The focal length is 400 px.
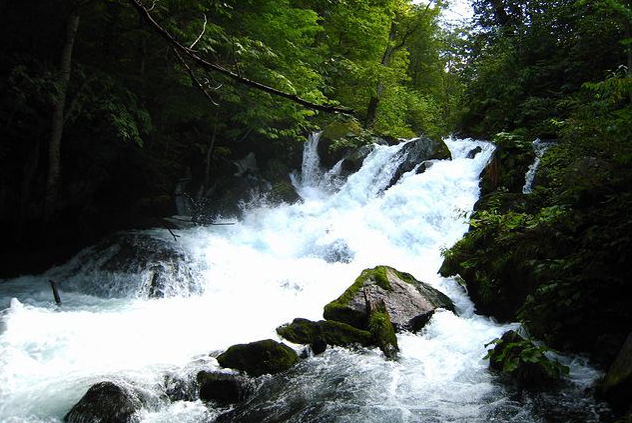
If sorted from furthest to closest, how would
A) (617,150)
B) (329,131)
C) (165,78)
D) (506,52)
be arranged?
(329,131)
(506,52)
(165,78)
(617,150)

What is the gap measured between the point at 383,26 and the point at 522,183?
10.8 m

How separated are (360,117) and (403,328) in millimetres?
15033

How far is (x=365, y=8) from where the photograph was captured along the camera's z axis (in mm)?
16445

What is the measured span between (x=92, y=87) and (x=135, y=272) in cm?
455

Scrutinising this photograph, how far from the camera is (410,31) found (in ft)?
64.0

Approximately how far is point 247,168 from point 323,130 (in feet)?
12.1

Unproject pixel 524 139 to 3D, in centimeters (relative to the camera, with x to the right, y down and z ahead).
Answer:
(543, -187, 1028)

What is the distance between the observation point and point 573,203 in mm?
5443

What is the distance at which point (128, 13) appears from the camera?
10.1 metres

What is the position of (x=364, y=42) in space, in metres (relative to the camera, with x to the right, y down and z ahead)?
(2.15, -7.41, 17.35)

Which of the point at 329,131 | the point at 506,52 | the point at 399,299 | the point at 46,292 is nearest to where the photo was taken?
the point at 399,299

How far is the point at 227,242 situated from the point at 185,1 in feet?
21.8

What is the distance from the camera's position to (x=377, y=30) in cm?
1719

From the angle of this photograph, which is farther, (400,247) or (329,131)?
(329,131)

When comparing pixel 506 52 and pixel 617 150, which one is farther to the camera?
pixel 506 52

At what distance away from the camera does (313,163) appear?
16626 millimetres

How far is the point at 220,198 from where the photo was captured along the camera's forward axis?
14342 millimetres

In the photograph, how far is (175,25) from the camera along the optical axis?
30.2 ft

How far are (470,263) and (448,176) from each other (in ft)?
15.2

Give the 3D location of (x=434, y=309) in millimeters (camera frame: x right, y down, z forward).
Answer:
(2156, 1775, 7168)

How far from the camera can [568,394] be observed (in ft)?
14.8

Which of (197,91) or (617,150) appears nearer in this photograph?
(617,150)
